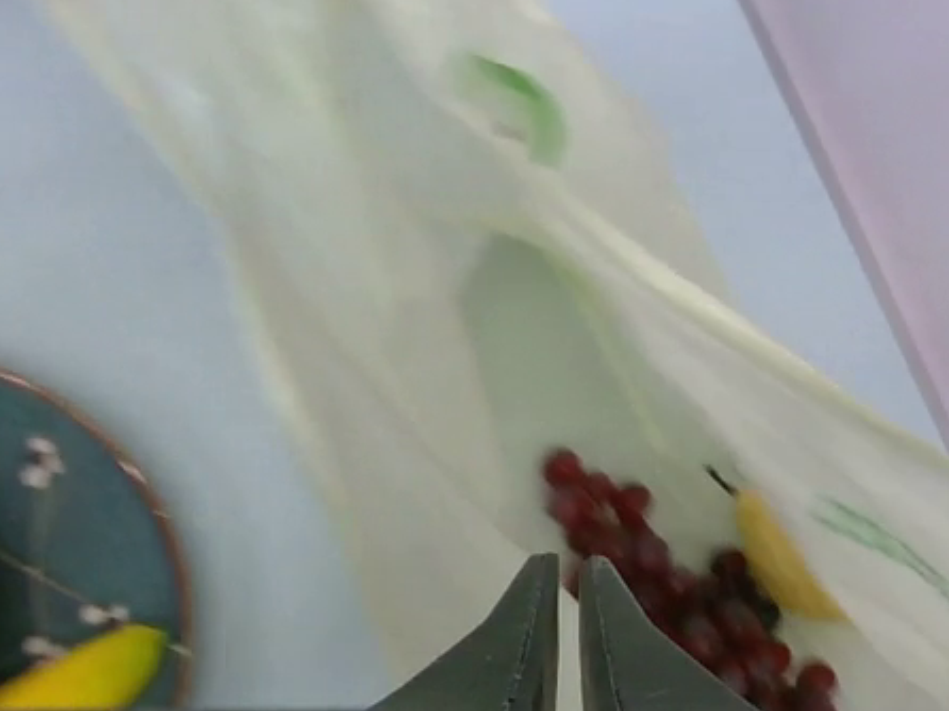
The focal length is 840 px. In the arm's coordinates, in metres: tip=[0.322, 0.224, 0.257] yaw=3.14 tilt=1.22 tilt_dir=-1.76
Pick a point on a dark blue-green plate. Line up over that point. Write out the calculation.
Dark blue-green plate: pixel (77, 556)
Spot straight below the gripper: (320, 661)
Error right in the picture ≈ -0.095 m
Error up in the picture ≈ 0.035 m
Picture right, in the arm's axes = (cos(yaw), sin(yaw)) = (cos(3.14), sin(3.14)) = (-1.000, 0.002)
Picture up, in the arm's axes = (-sin(yaw), cos(yaw)) = (-0.002, -1.000)
Move = error right × picture right + error up × picture up = -0.095 × (-1.000, 0.002) + 0.035 × (-0.002, -1.000) = (0.095, -0.035) m
Target = tip + move = (0.322, 0.224) + (0.095, -0.035) = (0.417, 0.189) m
Length of the move = √(0.095² + (-0.035)²) = 0.101 m
Lined up before the move (within 0.02 m)? 0.101 ≥ 0.02, so no
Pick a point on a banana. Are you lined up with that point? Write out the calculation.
Banana: pixel (781, 569)
Spot straight below the gripper: (320, 661)
Error right in the picture ≈ 0.211 m
Error up in the picture ≈ 0.047 m
Picture right, in the arm's axes = (cos(yaw), sin(yaw)) = (cos(3.14), sin(3.14)) = (-1.000, 0.002)
Picture up, in the arm's axes = (-sin(yaw), cos(yaw)) = (-0.002, -1.000)
Move = error right × picture right + error up × picture up = 0.211 × (-1.000, 0.002) + 0.047 × (-0.002, -1.000) = (-0.211, -0.047) m
Target = tip + move = (0.322, 0.224) + (-0.211, -0.047) = (0.111, 0.177) m
Length of the move = √((-0.211)² + (-0.047)²) = 0.216 m
Lined up (within 0.02 m)? 0.216 ≥ 0.02, so no
